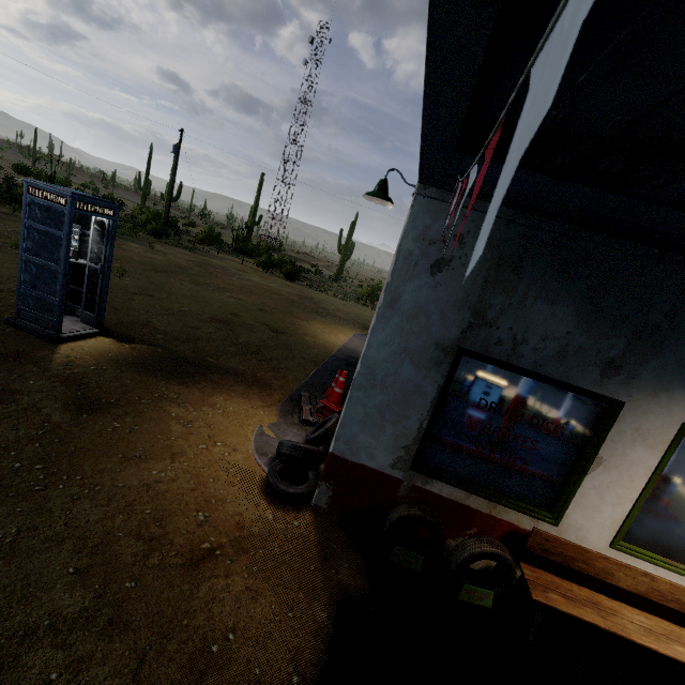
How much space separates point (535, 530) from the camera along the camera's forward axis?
149 inches

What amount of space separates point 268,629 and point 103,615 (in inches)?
50.2

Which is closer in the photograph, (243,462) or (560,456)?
(560,456)

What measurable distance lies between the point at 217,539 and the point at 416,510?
2136 mm

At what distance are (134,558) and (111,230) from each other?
242 inches

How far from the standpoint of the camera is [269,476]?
14.4ft

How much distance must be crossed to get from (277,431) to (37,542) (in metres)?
3.24

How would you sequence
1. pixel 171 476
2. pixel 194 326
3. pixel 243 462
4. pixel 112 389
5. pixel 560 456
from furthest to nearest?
pixel 194 326 > pixel 112 389 > pixel 243 462 > pixel 171 476 > pixel 560 456

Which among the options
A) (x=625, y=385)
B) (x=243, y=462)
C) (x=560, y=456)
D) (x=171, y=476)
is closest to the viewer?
(x=625, y=385)

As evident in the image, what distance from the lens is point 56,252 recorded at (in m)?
6.06

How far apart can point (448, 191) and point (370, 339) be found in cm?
173

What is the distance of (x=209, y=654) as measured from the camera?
262 cm

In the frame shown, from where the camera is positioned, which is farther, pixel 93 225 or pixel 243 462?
pixel 93 225

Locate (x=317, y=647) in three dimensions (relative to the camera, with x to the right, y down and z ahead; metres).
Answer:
(-0.21, 2.58, 2.91)

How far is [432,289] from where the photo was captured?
145 inches

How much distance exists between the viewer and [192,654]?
2578 millimetres

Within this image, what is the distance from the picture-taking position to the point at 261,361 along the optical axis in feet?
28.5

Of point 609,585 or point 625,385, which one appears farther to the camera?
point 609,585

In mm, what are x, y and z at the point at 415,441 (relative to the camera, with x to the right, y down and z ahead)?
(861, 1163, 4023)

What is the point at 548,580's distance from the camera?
12.2 ft

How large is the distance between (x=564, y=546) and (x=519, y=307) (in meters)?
2.66

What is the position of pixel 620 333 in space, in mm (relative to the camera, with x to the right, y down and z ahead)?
(2759, -90, 3402)

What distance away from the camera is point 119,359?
6594mm
